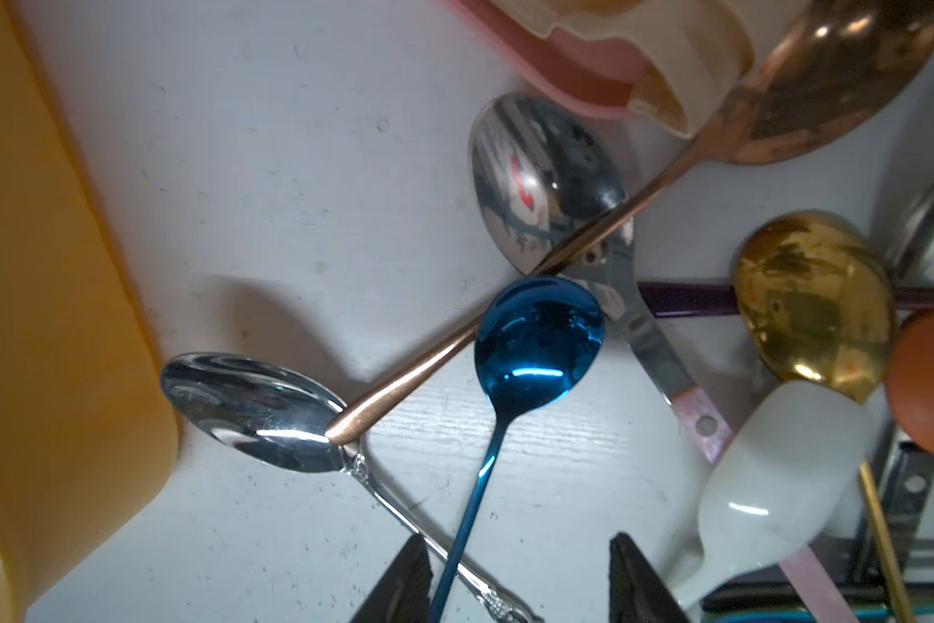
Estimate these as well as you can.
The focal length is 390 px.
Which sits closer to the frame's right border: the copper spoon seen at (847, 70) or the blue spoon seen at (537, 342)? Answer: the copper spoon
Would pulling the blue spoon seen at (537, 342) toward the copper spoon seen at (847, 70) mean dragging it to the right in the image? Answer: yes
